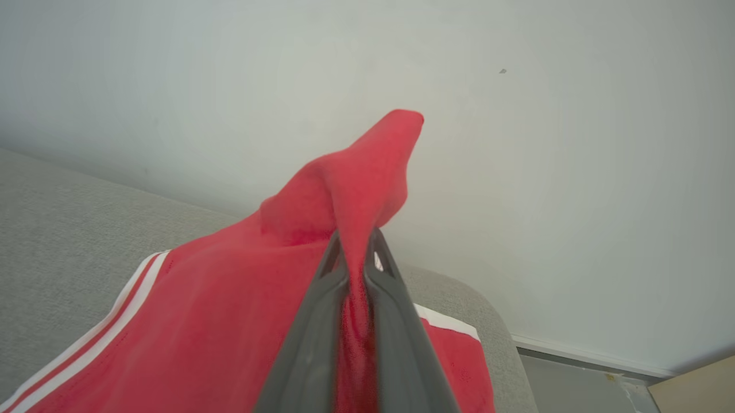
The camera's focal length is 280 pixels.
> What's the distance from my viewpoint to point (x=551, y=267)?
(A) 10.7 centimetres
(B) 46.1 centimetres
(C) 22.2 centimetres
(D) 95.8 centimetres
(B)
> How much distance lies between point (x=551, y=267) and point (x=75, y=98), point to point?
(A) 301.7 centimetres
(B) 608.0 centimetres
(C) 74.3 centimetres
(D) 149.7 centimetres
(C)
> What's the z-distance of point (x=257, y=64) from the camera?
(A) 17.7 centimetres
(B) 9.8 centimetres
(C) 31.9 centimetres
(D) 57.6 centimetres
(C)
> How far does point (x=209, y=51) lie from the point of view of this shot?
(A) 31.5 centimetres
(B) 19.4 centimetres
(A)
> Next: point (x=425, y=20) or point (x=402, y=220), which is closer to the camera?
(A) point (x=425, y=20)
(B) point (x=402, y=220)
(A)
